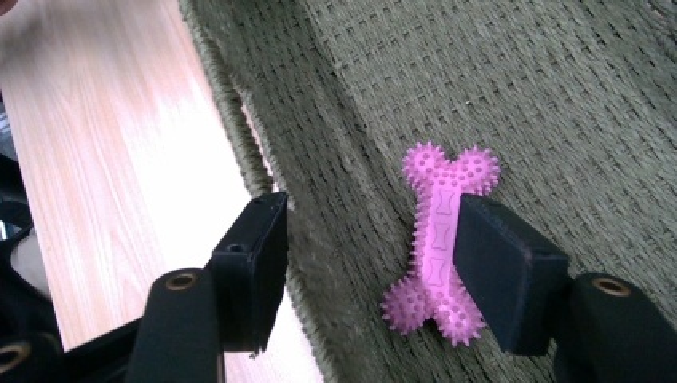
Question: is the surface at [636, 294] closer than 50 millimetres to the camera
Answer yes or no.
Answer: no

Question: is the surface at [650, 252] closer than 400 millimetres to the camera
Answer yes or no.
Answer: yes

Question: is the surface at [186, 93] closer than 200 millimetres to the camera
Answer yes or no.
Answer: no

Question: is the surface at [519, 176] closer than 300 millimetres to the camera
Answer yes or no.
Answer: yes

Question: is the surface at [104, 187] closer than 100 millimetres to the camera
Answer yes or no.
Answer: no

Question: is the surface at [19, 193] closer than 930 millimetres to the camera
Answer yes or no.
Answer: yes

